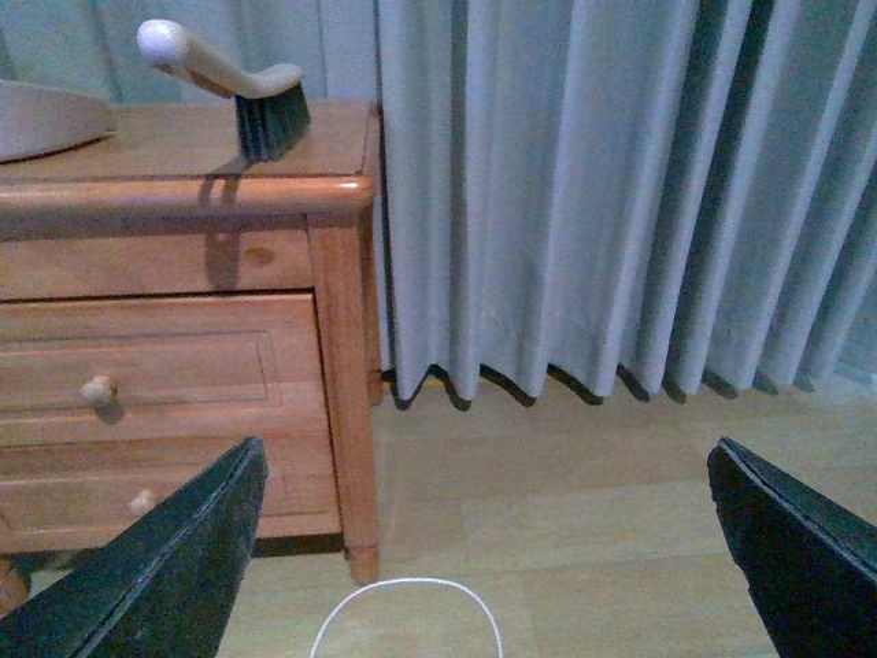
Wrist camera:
wrist view, how much up or down to line the jaws with the brush handle? up: 0.056 m
How far in the gripper's pointing direction does the brush handle lie beyond the fingertips? approx. 0.291 m
Am I to the right of the brush handle, meaning I should slide left? yes
